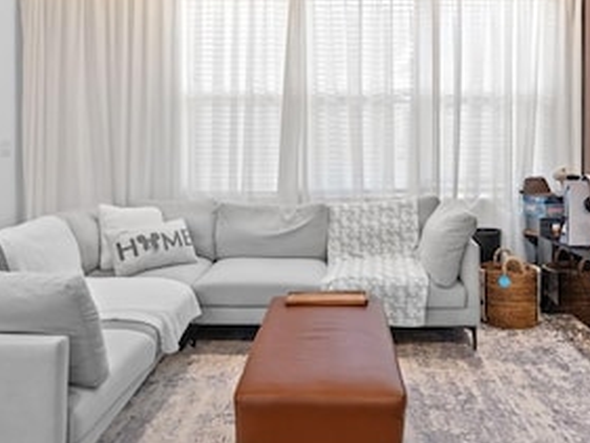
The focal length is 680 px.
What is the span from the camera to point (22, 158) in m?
4.96

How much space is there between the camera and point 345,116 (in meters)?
4.74

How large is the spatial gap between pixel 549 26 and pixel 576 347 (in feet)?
7.33

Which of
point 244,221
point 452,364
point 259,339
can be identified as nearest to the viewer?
point 259,339

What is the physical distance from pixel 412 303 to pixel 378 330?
3.30 ft

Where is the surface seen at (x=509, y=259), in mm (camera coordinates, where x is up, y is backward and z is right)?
(-230, -4224, 1344)

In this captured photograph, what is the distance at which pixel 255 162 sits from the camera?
484 centimetres

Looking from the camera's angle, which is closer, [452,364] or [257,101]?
[452,364]

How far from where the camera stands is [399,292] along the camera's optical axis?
3.83 m

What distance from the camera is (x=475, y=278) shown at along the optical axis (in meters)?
3.85

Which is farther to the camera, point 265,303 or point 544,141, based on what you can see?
point 544,141

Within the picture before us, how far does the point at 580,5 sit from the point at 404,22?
4.15 ft

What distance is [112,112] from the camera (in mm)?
4869

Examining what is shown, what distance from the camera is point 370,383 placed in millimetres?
2279

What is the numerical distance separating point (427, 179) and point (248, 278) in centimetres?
156

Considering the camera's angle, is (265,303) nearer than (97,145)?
Yes

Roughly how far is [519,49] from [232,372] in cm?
292

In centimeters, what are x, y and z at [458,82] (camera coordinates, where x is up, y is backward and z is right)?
(97, -463, 115)

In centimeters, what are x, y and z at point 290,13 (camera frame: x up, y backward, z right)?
(146, -465, -3)

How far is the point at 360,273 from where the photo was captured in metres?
3.94

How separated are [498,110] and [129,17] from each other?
270 cm

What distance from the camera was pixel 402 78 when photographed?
4687 mm

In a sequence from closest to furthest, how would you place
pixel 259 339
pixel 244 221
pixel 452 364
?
1. pixel 259 339
2. pixel 452 364
3. pixel 244 221
